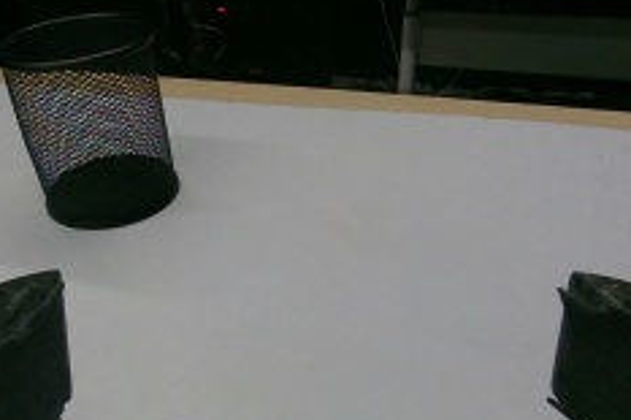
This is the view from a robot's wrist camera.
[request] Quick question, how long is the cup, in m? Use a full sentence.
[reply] Lengthwise, the cup comes in at around 0.124 metres.
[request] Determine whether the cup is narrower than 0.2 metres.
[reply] yes
